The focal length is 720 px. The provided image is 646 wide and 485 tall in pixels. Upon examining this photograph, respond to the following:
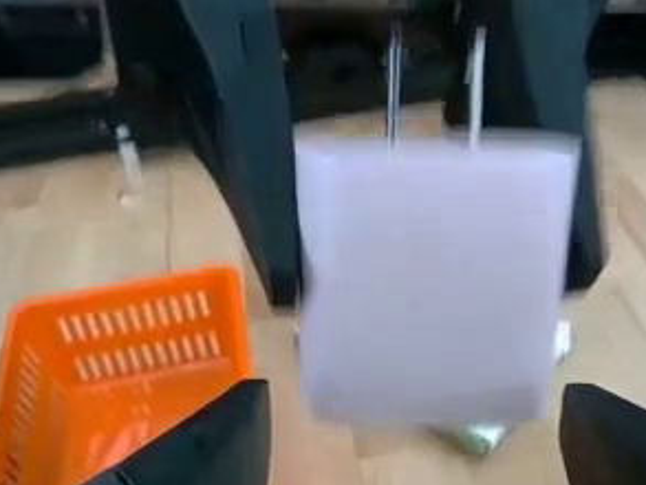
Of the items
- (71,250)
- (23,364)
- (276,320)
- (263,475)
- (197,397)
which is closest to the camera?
(263,475)

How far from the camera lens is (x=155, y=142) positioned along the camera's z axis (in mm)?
549

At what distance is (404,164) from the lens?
101 mm

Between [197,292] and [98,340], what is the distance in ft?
0.188

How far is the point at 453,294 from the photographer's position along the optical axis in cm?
10.5

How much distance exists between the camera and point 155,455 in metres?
0.078

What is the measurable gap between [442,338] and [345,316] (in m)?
0.015

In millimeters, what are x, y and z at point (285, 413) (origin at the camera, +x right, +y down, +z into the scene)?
(-19, 85, 350)

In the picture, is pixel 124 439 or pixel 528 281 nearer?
pixel 528 281

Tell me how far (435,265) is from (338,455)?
0.805ft

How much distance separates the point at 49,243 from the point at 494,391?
420mm

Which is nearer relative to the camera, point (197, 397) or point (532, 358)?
point (532, 358)

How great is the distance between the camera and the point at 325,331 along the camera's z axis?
0.346 ft

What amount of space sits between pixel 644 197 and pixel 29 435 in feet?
1.258

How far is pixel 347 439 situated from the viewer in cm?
33.5

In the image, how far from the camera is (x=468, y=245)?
10.3cm

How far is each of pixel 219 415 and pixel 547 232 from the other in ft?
0.174

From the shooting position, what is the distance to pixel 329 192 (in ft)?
0.343

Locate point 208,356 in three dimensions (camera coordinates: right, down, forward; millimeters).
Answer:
(-61, 60, 377)

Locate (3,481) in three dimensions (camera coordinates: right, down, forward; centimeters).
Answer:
(-13.0, 9.7, 28.5)

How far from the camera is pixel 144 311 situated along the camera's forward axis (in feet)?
1.172

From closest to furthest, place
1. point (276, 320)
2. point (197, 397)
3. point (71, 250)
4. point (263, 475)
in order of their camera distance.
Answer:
point (263, 475)
point (197, 397)
point (276, 320)
point (71, 250)

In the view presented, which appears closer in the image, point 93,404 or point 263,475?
point 263,475
